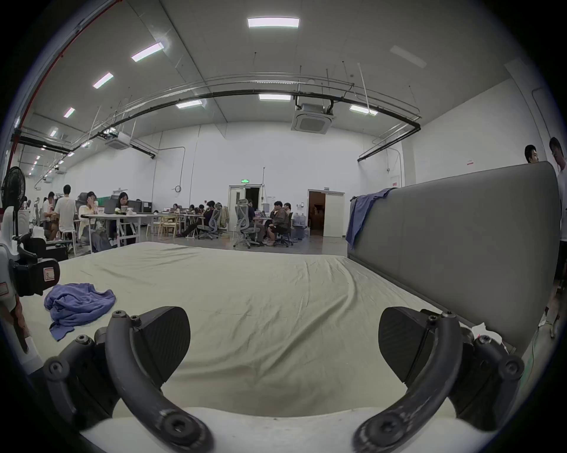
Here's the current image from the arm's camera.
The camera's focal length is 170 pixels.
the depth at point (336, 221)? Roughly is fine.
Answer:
745 centimeters
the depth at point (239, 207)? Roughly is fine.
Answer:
403 centimeters
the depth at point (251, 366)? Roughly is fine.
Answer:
27 centimeters
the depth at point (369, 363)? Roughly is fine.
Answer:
26 centimeters
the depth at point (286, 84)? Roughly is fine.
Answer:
421 centimeters
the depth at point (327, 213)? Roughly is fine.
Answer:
742 centimeters
